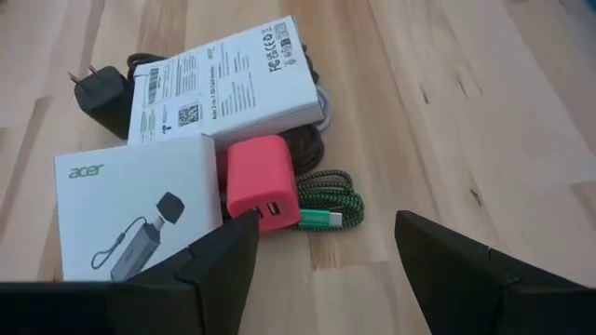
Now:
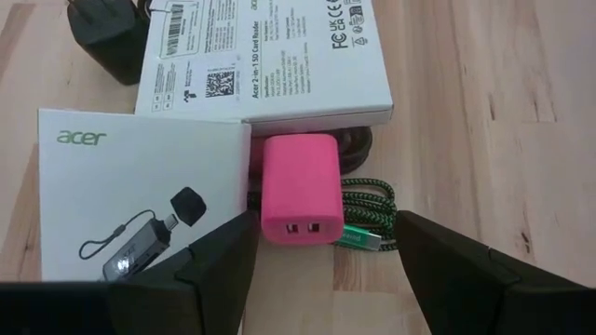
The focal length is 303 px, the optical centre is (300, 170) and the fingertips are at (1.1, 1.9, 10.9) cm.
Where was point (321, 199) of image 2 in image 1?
[273, 181]
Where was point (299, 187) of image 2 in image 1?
[254, 175]
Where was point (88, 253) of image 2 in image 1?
[98, 263]
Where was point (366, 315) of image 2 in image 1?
[344, 288]
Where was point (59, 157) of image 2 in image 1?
[71, 189]
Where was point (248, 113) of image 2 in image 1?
[210, 131]
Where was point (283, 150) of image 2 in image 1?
[241, 152]
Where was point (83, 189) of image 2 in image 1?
[90, 210]
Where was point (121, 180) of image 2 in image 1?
[118, 197]
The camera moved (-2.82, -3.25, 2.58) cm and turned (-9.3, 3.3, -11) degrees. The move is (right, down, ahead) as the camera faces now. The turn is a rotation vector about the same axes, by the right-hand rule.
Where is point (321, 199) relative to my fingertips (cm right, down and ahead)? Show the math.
Match in image 1: (273, 181)
Lens distortion: small
Without the rotation = (273, 181) rotated by (9.3, -3.3, 11) degrees = (258, 125)
Parallax in y = 125 − 199 = -74 px
Pixels from centre = 125 − 170 = -45 px
Depth = (focal length × move down − pixels from centre × move ahead) / parallax = (303 × (-3.25) − (-45) × 2.58) / (-74) = (-984.75 − (-116.1)) / (-74) = -868.65 / (-74) = 11.7 cm
Right of the camera = (x − centre x) × depth / focal length = (321 − 300) × 11.7 / 303 = 0.8 cm
Down from the camera = (y − centre y) × depth / focal length = (199 − 170) × 11.7 / 303 = 1.1 cm
Offset = (right, down, depth) − fingertips = (0.8, 1.1, 11.7) − (1.1, 1.9, 10.9) = (-0.3, -0.8, 0.8) cm
Is that point where the fingertips would close? maybe
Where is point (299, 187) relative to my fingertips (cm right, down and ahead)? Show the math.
Match in image 1: (254, 175)
Lens distortion: small
Without the rotation = (254, 175) rotated by (9.3, -3.3, 11) degrees = (240, 115)
Parallax in y = 115 − 187 = -72 px
Pixels from centre = 115 − 170 = -55 px
Depth = (focal length × move down − pixels from centre × move ahead) / parallax = (303 × (-3.25) − (-55) × 2.58) / (-72) = (-984.75 − (-141.9)) / (-72) = -842.85 / (-72) = 11.7 cm
Right of the camera = (x − centre x) × depth / focal length = (299 − 300) × 11.7 / 303 = 0.0 cm
Down from the camera = (y − centre y) × depth / focal length = (187 − 170) × 11.7 / 303 = 0.7 cm
Offset = (right, down, depth) − fingertips = (0.0, 0.7, 11.7) − (1.1, 1.9, 10.9) = (-1.1, -1.2, 0.8) cm
Is that point where the fingertips would close? maybe
